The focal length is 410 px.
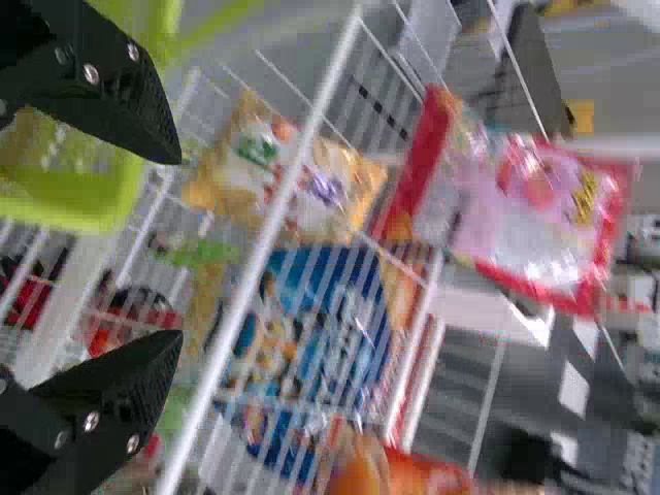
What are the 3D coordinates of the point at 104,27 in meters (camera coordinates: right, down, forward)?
(-0.061, -0.058, 0.107)

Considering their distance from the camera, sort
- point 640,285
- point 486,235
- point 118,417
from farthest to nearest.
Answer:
point 640,285 > point 486,235 > point 118,417

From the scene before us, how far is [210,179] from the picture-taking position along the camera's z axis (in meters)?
0.541

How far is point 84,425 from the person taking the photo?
10.7 cm

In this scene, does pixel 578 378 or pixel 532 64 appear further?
pixel 578 378

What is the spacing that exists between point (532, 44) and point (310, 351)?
1180 millimetres

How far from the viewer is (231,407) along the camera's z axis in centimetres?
46.0

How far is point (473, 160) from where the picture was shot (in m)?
0.395

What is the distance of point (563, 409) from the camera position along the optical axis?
5033mm

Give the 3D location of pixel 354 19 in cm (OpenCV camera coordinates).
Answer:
(1.7, -19.3, 34.3)

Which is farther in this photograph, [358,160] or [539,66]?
[539,66]

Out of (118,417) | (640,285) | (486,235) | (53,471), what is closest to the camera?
(53,471)

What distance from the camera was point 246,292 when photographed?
0.291 meters

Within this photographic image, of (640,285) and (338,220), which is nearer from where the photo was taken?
(338,220)

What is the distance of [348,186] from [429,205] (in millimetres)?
217

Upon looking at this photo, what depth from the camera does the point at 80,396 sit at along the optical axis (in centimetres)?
11.7

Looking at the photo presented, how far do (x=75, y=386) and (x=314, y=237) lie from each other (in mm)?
436

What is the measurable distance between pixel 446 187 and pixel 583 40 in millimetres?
1354

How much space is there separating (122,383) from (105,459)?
22 mm

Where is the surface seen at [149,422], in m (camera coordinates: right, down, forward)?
(-0.065, 0.062, 0.140)

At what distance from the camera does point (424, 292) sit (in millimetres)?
482

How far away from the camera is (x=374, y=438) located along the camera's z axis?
38.4 cm

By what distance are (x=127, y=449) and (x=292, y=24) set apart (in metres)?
0.355
